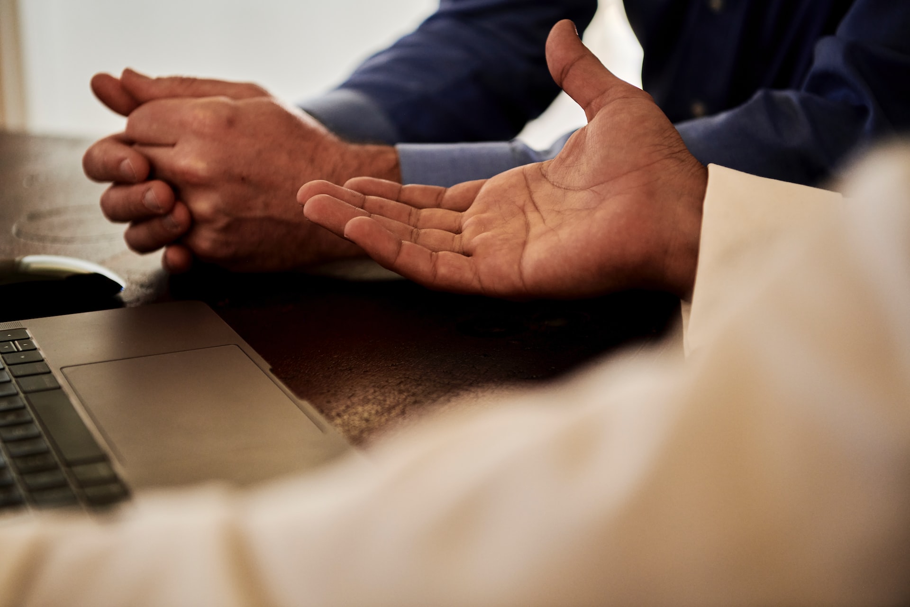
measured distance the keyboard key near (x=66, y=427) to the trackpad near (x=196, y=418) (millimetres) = 53
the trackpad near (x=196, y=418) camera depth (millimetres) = 426
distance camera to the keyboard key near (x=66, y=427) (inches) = 16.2
